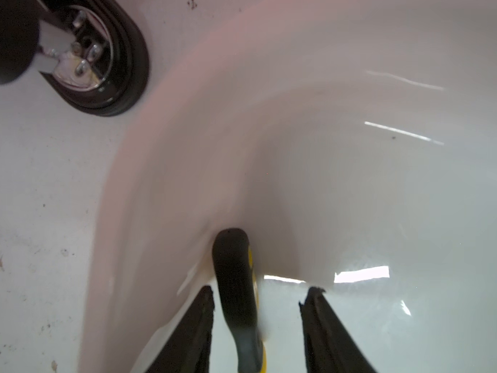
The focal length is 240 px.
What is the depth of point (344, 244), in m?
0.10
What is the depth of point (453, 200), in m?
0.09
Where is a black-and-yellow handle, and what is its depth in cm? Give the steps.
Pixel: (233, 263)
Opposite edges: (222, 309), (257, 303)
Size in pixels = sqrt((257 - 222)^2 + (309 - 303)^2) = 36 px
Actual size ≈ 1.4 cm
Distance from the camera = focal length * actual size / size in pixels = 240 * 1.4 / 36 = 9.3 cm
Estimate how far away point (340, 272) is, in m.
0.11
